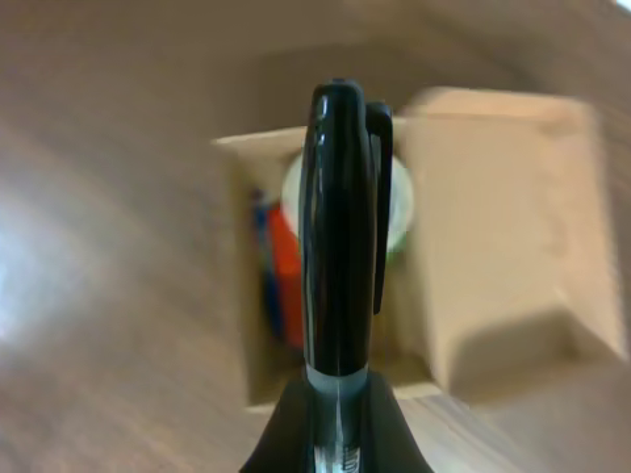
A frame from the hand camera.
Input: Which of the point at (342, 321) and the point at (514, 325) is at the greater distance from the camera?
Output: The point at (514, 325)
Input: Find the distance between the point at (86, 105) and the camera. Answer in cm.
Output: 41.8 cm
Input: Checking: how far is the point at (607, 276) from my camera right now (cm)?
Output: 35.6 cm
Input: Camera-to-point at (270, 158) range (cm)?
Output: 40.2 cm
